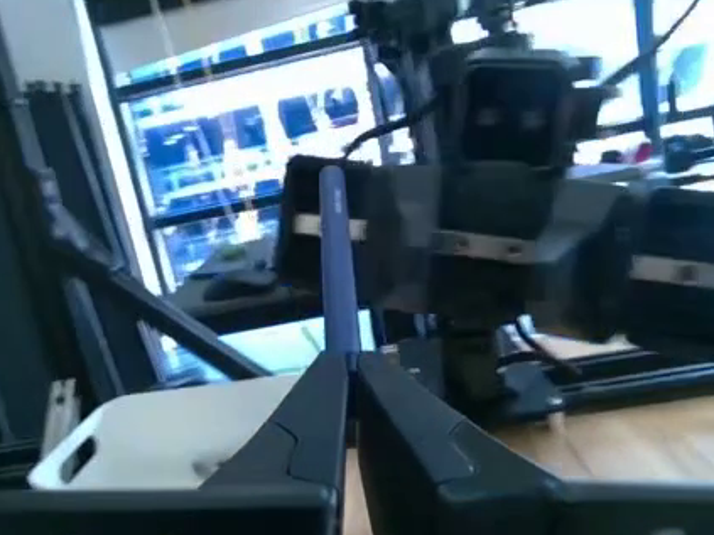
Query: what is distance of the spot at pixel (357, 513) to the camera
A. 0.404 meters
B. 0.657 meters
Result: A. 0.404 meters
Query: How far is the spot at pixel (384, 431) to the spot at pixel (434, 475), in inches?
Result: 0.7 inches
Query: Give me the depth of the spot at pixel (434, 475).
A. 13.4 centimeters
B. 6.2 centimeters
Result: B. 6.2 centimeters
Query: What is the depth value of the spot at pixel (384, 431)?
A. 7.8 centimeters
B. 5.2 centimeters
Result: A. 7.8 centimeters
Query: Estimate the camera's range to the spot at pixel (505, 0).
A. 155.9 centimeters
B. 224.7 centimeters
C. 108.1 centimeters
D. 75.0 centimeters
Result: C. 108.1 centimeters
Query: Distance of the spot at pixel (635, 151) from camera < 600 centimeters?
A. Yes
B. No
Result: A. Yes
